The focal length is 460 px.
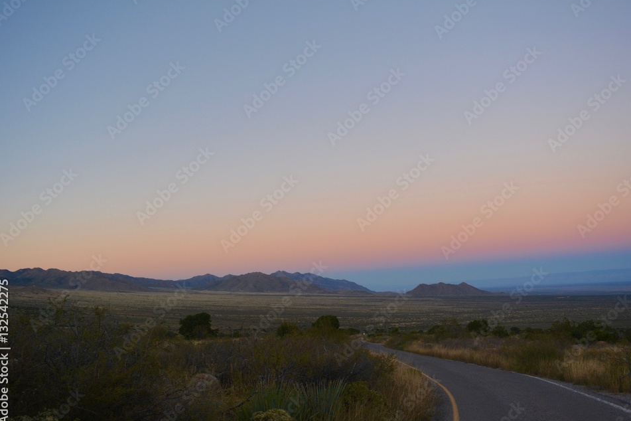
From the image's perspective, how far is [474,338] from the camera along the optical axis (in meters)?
35.9

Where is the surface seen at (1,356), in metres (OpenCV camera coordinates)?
(-3.34, 1.56, 4.90)

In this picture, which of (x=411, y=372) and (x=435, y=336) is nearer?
(x=411, y=372)

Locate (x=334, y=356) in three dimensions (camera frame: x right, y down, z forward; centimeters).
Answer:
(45, 351, 1093)

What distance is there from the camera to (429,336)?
41.7 meters

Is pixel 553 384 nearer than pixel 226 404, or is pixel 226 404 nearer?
pixel 226 404

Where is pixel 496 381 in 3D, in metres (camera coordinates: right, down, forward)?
(6.15, 5.80, 15.43)

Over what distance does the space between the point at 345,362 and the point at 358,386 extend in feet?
4.44

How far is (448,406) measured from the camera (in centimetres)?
1147

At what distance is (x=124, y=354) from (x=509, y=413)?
27.8ft

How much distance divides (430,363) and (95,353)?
2134 cm

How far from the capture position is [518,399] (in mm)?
11673

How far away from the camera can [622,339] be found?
27591 millimetres

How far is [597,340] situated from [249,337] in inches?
1024

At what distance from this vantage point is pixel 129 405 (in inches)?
207

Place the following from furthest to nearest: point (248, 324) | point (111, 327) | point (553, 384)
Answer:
point (248, 324) → point (553, 384) → point (111, 327)

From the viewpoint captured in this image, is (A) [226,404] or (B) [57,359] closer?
(B) [57,359]

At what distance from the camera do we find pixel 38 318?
572 centimetres

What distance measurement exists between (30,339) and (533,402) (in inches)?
428

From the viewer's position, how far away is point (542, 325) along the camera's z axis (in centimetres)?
5856

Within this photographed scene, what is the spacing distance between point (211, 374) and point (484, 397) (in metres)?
7.41

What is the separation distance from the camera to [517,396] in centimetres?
1219

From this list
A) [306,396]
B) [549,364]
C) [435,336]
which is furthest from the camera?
[435,336]
